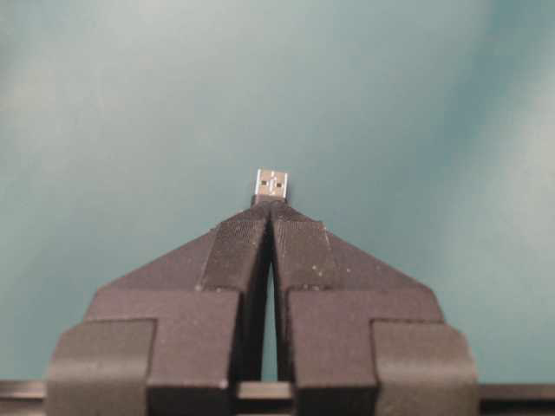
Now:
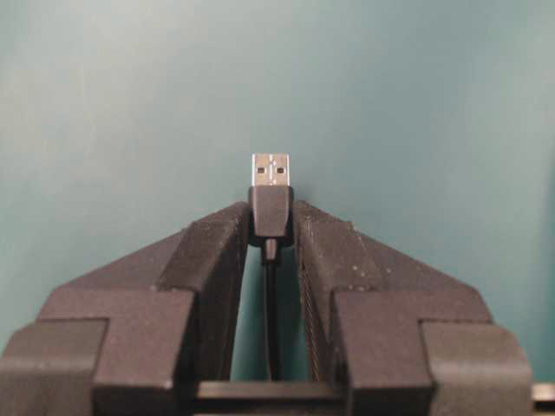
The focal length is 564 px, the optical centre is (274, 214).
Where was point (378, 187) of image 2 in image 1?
[332, 199]
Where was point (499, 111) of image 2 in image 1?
[438, 153]
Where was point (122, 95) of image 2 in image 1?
[129, 89]
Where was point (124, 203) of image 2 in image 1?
[120, 179]
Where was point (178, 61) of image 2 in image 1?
[180, 67]
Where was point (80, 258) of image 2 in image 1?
[77, 219]
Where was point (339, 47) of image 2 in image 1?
[317, 79]
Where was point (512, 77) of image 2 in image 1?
[453, 128]
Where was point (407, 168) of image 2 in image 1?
[357, 187]
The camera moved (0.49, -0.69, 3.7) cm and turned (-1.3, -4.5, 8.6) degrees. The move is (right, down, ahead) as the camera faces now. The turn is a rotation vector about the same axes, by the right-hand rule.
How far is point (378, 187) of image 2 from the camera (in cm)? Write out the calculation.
In image 1: (332, 199)
Lens distortion: small
With the camera's turn undone = (332, 199) rotated by (1.3, 4.5, -8.6) degrees = (373, 174)
Shift in y = 174 - 187 = -13 px
Pixels from centre = 174 - 214 = -40 px
Depth = (focal length * move down - pixels from centre * move ahead) / shift = (564 * (-0.69) - (-40) * 3.7) / (-13) = (-389.16 - (-148)) / (-13) = -241.16 / (-13) = 18.6 cm
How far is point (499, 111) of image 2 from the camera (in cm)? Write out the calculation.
In image 1: (438, 153)
Lens distortion: small
With the camera's turn undone = (438, 153) rotated by (1.3, 4.5, -8.6) degrees = (475, 110)
Shift in x = 475 - 499 = -24 px
Pixels from centre = 475 - 274 = 201 px
Depth = (focal length * move right - pixels from centre * move ahead) / shift = (564 * 0.49 - 201 * 3.7) / (-24) = (276.36 - 743.7) / (-24) = -467.34 / (-24) = 19.5 cm
